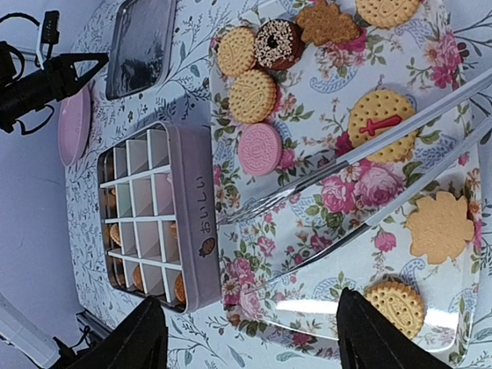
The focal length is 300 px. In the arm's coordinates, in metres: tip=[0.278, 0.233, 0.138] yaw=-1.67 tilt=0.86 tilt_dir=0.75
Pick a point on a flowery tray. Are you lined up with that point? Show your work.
Flowery tray: at (411, 59)
Going straight down, the gripper lands at: (372, 241)
Gap right in the image ≈ 0.036 m
Gap up in the image ≈ 0.120 m
Image right, in the arm's axes = (cos(yaw), sin(yaw)) = (cos(-1.67), sin(-1.67)) = (-0.099, -0.995)
Image up, in the arm's axes = (-sin(yaw), cos(yaw)) = (0.995, -0.099)
Move = gap right × image right + gap up × image up = 0.036 × (-0.099, -0.995) + 0.120 × (0.995, -0.099) = (0.116, -0.048) m
New position = tip + move = (0.278, 0.233) + (0.116, -0.048) = (0.394, 0.185) m
Distance to move = √(0.116² + (-0.048)²) = 0.126 m
Lined up (within 0.02 m)? 0.126 ≥ 0.02, so no
